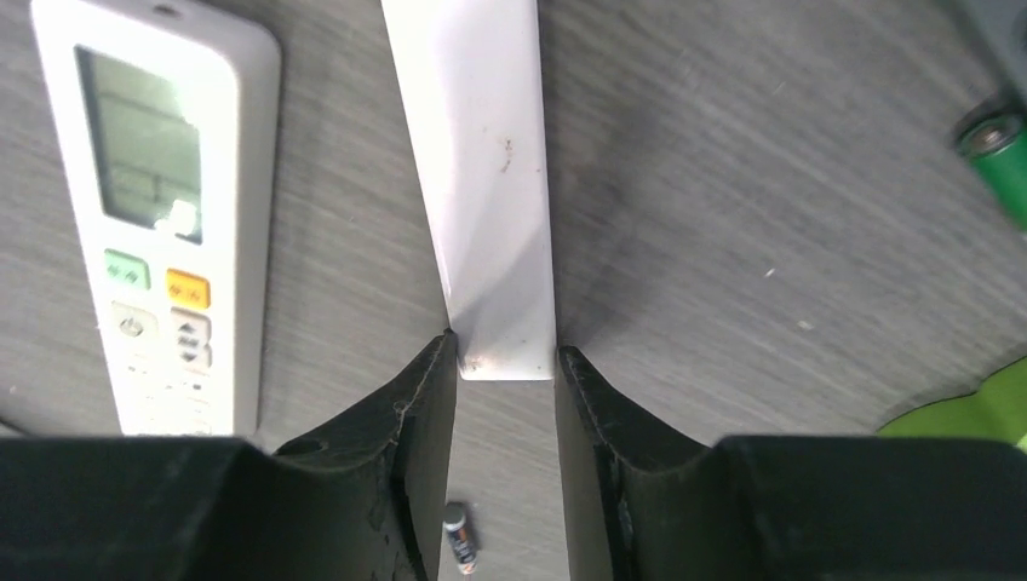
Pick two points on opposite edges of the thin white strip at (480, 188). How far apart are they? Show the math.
Physical span ≈ 2.8 cm
Edge pixels: (423, 192), (547, 185)
Span in pixels = √((547 - 423)² + (192 - 185)²) = 124 px
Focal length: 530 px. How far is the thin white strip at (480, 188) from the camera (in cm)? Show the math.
Depth = focal length · physical span / span in pixels = 530 · 2.8 / 124 = 12.0 cm
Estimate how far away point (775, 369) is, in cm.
15.2
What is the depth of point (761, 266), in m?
0.131
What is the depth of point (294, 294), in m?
0.150
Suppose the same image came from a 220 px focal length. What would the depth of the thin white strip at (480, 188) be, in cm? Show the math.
Depth = focal length · physical span / span in pixels = 220 · 2.8 / 124 = 5.0 cm
